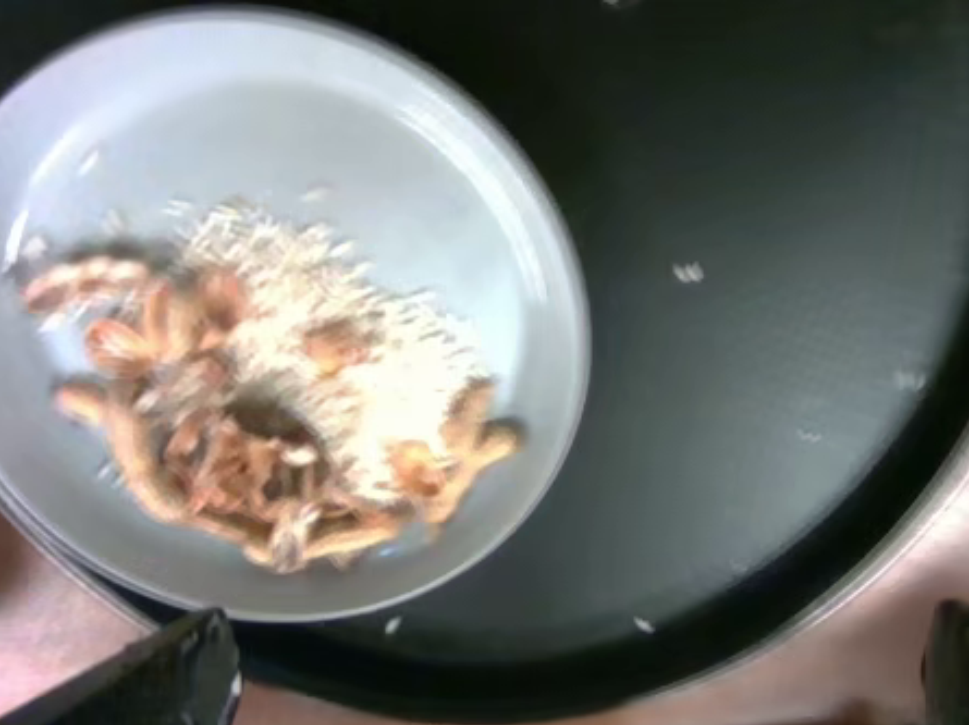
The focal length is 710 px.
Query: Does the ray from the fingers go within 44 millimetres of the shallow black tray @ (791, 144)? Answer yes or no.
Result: No.
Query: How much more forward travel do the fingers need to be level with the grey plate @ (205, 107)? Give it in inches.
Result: Still 6.0 inches.
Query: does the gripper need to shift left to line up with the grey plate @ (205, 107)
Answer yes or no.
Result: Yes.
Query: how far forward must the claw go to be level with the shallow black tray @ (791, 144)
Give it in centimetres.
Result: 17.8 centimetres ahead.
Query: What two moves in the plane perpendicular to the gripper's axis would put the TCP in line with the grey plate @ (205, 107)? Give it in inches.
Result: You'd move 4.4 inches to the left and 2.2 inches up.
